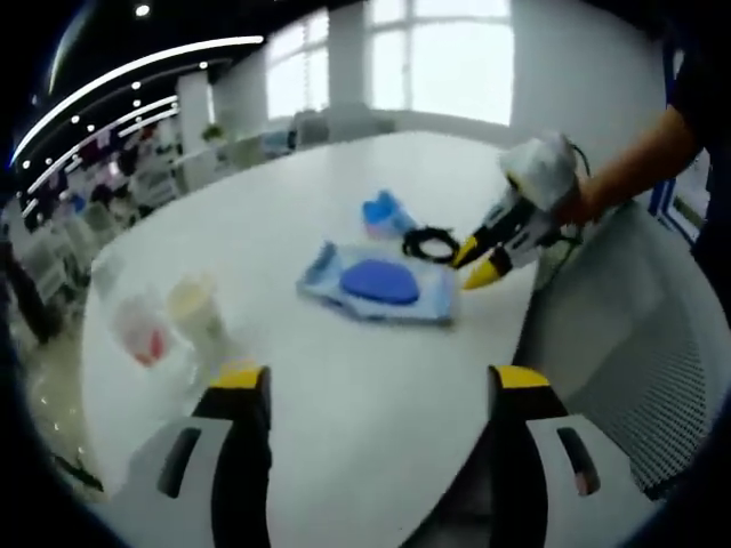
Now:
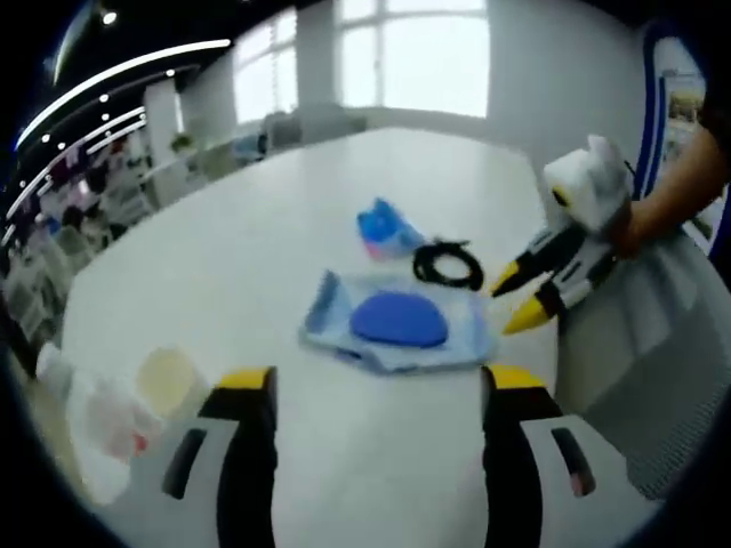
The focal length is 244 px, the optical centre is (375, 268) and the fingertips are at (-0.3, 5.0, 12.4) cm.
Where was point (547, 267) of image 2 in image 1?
[502, 239]
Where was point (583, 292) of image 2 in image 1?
[531, 257]
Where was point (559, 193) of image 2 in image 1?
[511, 177]
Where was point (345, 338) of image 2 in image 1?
[334, 291]
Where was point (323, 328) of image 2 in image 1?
[318, 282]
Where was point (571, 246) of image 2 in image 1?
[520, 220]
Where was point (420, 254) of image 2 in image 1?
[411, 236]
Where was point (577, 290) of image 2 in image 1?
[526, 255]
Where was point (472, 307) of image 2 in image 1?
[443, 277]
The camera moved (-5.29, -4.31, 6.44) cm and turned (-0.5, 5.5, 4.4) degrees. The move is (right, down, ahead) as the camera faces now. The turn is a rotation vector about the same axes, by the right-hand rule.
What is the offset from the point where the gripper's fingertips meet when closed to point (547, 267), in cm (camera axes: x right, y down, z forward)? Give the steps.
Same point in image 1: (502, 239)
Lens distortion: too large to triangulate
Depth by eye ≈ 20.6 cm
Right of the camera ≈ 17.8 cm
Down from the camera ≈ -0.1 cm
From the fingertips = (right, down, depth) - fingertips = (17.8, -0.1, 20.6) - (-0.3, 5.0, 12.4) = (18.1, -5.1, 8.2) cm
Is that point where the fingertips would close? no
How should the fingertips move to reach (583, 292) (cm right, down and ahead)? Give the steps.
Same point in image 1: (531, 257)
Lens distortion: too large to triangulate
Depth by eye ≈ 15.9 cm
Right of the camera ≈ 18.7 cm
Down from the camera ≈ 2.2 cm
From the fingertips = (right, down, depth) - fingertips = (18.7, 2.2, 15.9) - (-0.3, 5.0, 12.4) = (19.0, -2.8, 3.5) cm
Is that point where the fingertips would close? no
